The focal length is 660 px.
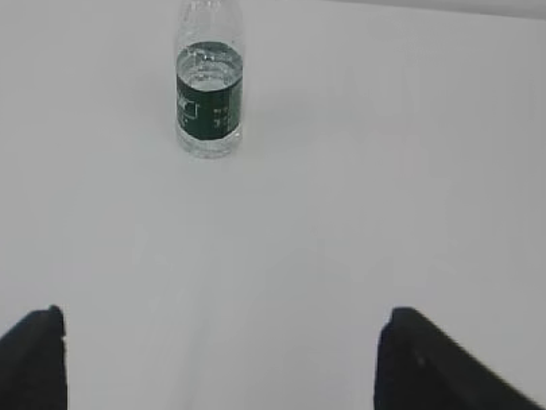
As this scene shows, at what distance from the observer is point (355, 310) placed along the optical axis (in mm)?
490

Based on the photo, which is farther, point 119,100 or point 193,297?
point 119,100

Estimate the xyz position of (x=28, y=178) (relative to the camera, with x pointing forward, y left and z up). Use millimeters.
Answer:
(542, 204, 22)

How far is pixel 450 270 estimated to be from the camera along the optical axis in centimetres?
52.1

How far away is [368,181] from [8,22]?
40.7cm

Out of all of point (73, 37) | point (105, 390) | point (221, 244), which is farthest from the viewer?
point (73, 37)

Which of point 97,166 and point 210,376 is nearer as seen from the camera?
point 210,376

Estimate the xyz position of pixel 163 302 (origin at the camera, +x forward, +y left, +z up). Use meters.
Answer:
(0.478, 0.080, -0.071)

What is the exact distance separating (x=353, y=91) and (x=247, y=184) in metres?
0.165

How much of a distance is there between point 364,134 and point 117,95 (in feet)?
0.769

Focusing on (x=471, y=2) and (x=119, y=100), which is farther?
(x=471, y=2)

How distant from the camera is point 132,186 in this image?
546 millimetres

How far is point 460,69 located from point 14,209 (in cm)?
45.4

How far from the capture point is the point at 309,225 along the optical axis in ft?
1.765

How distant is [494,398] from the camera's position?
0.089 metres

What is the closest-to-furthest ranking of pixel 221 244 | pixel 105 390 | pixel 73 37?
pixel 105 390, pixel 221 244, pixel 73 37

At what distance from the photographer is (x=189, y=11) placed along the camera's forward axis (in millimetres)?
491

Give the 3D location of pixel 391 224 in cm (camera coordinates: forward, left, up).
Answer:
(54.6, -9.6, -1.6)

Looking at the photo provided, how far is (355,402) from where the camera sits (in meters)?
0.444

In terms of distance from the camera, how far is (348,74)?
0.667m

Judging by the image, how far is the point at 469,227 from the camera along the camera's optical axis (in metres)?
0.551

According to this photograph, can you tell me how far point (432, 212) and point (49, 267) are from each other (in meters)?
0.310

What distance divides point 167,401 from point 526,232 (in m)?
0.316
